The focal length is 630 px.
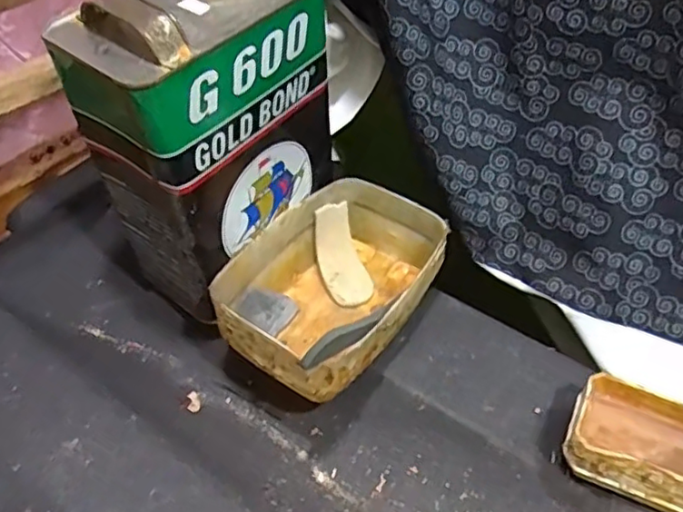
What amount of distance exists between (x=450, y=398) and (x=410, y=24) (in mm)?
302

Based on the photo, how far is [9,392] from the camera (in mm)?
489

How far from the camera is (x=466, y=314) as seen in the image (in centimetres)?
53.2

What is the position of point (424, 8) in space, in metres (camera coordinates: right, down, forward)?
(0.070, -0.208, 0.532)

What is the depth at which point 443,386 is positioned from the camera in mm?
485

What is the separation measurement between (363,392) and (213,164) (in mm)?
210

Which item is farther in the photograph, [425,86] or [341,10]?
[341,10]

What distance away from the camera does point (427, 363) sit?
1.634 ft

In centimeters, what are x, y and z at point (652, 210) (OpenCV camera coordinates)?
(26.2, -3.9, 53.3)

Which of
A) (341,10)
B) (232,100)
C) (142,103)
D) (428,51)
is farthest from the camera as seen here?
(341,10)

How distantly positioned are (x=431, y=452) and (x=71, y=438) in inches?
10.33

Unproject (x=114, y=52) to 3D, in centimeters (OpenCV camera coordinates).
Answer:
(-13.6, -12.2, 37.9)

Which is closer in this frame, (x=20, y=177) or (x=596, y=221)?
(x=596, y=221)

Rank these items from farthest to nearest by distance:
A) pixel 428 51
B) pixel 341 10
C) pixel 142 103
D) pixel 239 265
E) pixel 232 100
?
pixel 341 10, pixel 428 51, pixel 239 265, pixel 232 100, pixel 142 103

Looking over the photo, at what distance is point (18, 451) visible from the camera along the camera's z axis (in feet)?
1.49

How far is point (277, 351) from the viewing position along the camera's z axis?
1.446 ft

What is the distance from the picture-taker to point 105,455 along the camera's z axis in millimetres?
449

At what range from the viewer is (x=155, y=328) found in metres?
0.57

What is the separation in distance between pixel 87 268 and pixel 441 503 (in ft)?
1.22

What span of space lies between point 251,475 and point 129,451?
8.8cm

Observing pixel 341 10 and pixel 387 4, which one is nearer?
pixel 387 4

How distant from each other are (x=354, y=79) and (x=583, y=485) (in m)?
0.46

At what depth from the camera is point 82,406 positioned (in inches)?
18.55
